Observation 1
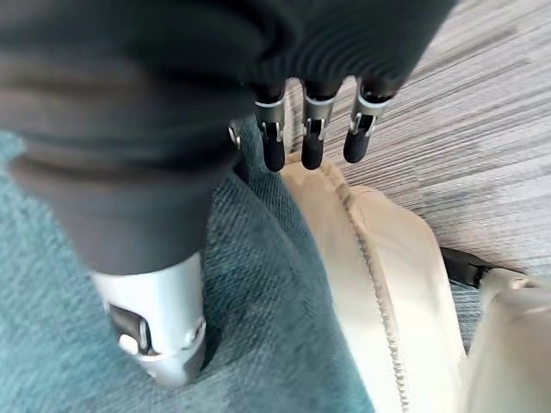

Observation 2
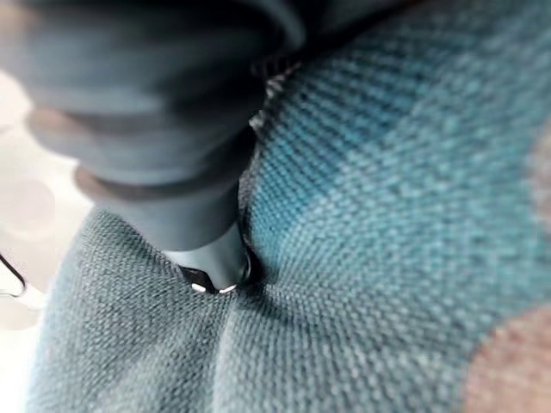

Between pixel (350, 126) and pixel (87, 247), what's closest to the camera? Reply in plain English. It's pixel (350, 126).
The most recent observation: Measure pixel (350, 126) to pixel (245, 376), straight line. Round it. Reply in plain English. approx 7 centimetres
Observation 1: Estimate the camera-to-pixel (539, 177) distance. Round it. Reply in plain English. I'd estimate 47 centimetres.
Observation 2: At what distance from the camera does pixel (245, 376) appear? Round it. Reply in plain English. Approximately 8 centimetres.
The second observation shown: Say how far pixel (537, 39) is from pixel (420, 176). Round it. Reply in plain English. Approximately 3 centimetres.
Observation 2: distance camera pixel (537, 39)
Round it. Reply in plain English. I'd say 4 centimetres.
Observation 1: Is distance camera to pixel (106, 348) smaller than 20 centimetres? Yep
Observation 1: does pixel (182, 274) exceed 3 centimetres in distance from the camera Yep
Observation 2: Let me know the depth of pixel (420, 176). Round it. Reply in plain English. It's 6 centimetres away.
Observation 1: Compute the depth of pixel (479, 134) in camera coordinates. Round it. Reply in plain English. Approximately 53 centimetres.
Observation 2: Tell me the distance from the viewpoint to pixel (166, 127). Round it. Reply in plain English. Estimated at 6 centimetres.
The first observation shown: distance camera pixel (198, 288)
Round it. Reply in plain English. The camera is 7 centimetres from pixel (198, 288).
